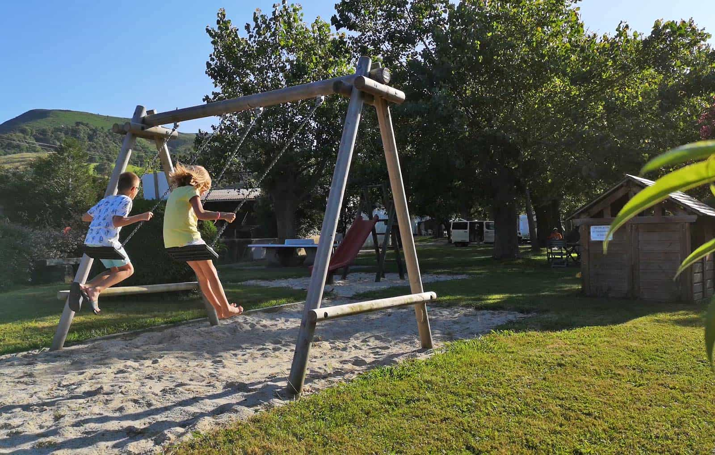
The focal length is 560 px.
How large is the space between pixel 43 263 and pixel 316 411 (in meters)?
13.0

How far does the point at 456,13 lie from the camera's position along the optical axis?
17.1 meters

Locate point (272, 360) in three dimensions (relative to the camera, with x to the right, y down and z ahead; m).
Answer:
(-0.81, 1.26, 5.30)

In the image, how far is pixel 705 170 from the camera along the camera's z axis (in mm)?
618

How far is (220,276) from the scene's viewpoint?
50.5 feet

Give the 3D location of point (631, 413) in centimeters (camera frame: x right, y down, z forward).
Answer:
(173, 117, 353)

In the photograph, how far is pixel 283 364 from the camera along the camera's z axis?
202 inches

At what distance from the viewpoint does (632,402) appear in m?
3.73

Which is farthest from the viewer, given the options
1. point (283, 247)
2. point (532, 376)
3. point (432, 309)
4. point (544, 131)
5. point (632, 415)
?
point (283, 247)

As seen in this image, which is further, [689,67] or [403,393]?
[689,67]

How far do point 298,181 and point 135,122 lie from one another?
14709mm

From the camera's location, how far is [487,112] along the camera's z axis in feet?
56.2

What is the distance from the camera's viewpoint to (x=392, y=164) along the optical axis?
5.49 m

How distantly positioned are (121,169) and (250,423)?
395cm

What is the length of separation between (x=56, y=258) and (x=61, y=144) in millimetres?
30322

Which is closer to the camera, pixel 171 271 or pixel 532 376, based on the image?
pixel 532 376

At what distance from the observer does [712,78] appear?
19.2 metres

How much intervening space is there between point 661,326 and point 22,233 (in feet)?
45.9

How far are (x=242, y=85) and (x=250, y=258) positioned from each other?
8.14 m

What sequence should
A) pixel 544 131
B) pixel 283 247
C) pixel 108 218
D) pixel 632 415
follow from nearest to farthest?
1. pixel 632 415
2. pixel 108 218
3. pixel 544 131
4. pixel 283 247

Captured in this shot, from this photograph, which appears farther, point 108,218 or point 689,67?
point 689,67

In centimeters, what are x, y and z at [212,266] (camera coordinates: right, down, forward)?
(-145, 39, 561)

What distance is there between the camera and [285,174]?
67.9ft
